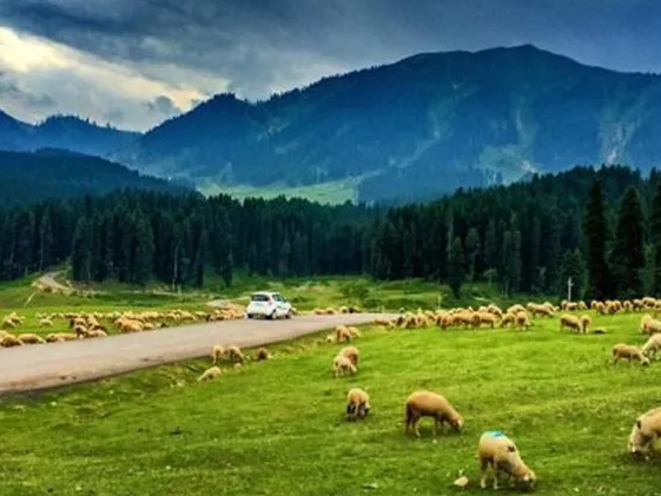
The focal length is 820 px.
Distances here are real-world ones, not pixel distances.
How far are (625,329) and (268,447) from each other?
25.2m

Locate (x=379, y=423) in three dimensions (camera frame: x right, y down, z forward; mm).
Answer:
(1336, 4775, 22562)

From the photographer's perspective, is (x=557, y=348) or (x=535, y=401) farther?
(x=557, y=348)

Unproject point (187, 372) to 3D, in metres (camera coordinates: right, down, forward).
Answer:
(-6.52, 5.71, 37.49)

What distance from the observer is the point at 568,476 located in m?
16.7

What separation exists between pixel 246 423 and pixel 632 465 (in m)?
11.1

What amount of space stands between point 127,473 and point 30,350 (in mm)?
28924

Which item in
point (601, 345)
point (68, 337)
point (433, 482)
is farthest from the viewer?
point (68, 337)

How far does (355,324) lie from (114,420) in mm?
37225

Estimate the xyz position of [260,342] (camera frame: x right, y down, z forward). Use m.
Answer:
(-4.09, 5.55, 48.35)

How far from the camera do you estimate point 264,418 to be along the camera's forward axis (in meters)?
24.6

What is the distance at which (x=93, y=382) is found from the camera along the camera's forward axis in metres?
32.8

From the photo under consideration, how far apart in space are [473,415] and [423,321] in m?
32.0

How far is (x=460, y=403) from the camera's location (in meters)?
24.3

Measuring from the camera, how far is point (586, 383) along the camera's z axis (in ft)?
84.5

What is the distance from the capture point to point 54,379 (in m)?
33.0

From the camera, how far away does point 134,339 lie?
168 feet

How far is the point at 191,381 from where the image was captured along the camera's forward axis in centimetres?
3569

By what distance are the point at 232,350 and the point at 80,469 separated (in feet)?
69.3

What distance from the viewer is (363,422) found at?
22.8 m

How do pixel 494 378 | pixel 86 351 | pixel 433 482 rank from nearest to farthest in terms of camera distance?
pixel 433 482, pixel 494 378, pixel 86 351

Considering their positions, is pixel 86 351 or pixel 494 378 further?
pixel 86 351
